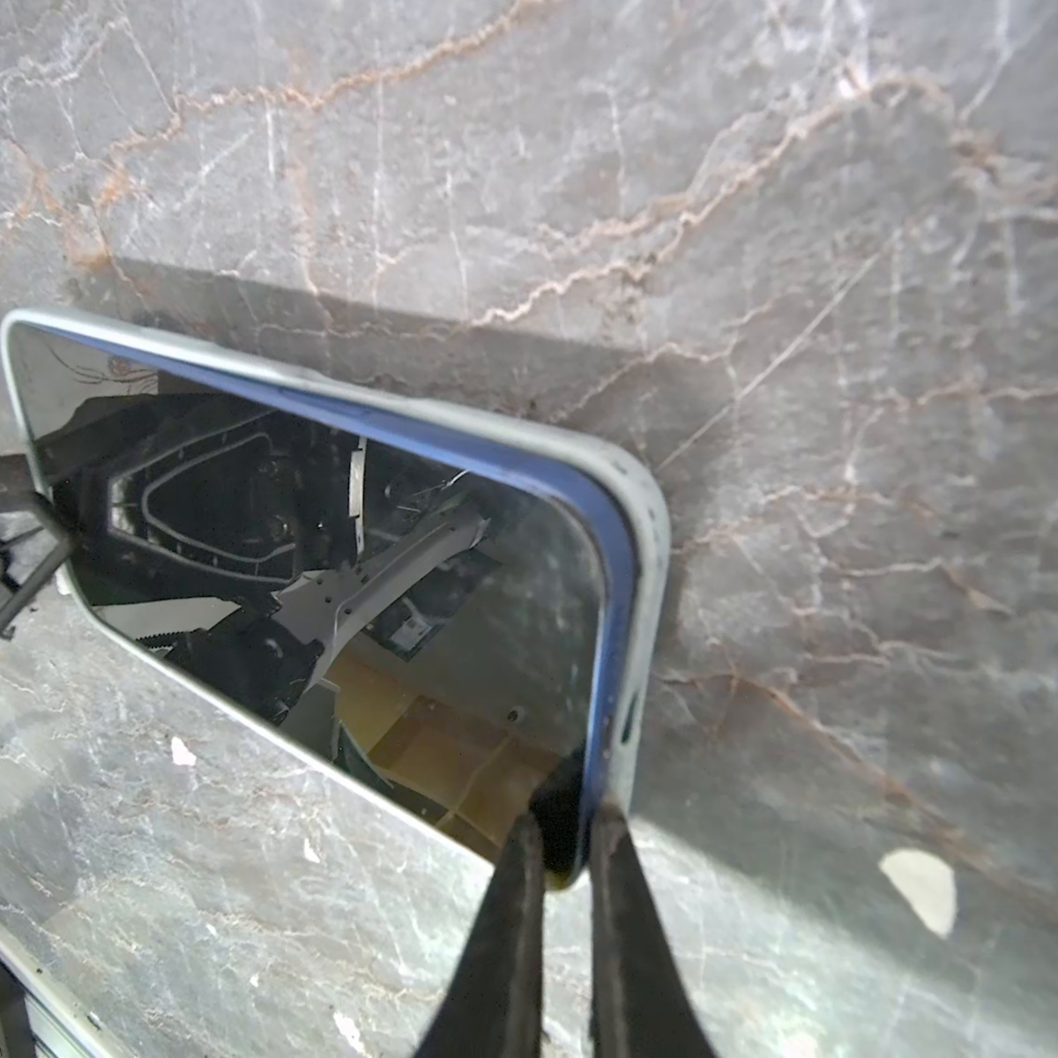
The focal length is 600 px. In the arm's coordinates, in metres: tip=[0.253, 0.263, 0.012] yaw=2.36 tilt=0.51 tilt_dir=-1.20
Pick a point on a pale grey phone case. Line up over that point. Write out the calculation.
Pale grey phone case: pixel (651, 567)
Spot straight below the gripper: (568, 834)
Offset right in the picture ≈ 0.010 m
Offset up in the picture ≈ 0.042 m
Picture right, in the arm's axes = (cos(yaw), sin(yaw)) = (cos(2.36), sin(2.36)) = (-0.710, 0.704)
Picture up, in the arm's axes = (-sin(yaw), cos(yaw)) = (-0.704, -0.710)
Move = offset right × picture right + offset up × picture up = 0.010 × (-0.710, 0.704) + 0.042 × (-0.704, -0.710) = (-0.037, -0.023) m
New position = tip + move = (0.253, 0.263) + (-0.037, -0.023) = (0.216, 0.240) m
Length of the move = √((-0.037)² + (-0.023)²) = 0.044 m
Lined up before moving (within 0.02 m)? 0.044 ≥ 0.02, so no
